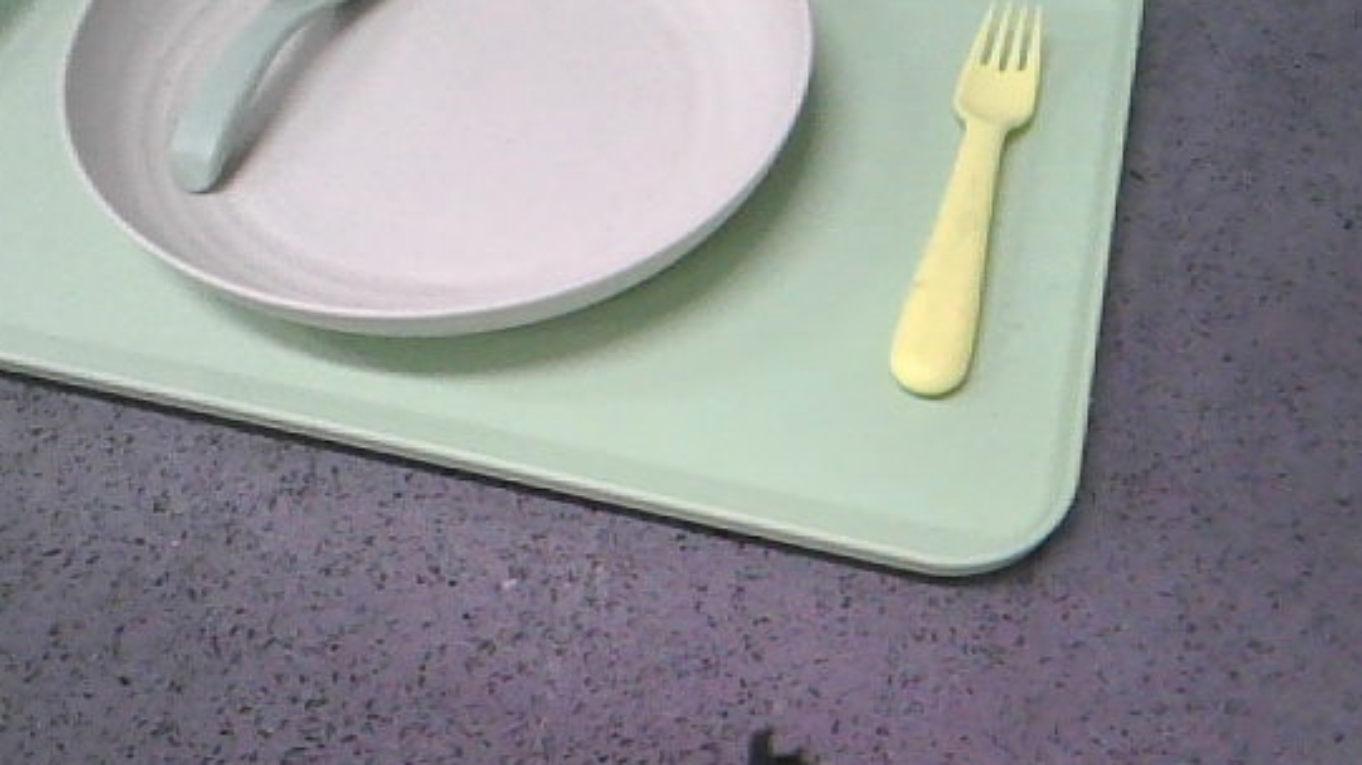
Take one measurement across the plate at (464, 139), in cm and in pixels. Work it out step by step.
Actual size ≈ 20.5 cm
Edges: (69, 143), (784, 143)
Size in pixels = 784 - 69 = 715 px
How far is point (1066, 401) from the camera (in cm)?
34.3
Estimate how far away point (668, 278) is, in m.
0.371
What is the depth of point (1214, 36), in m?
0.428
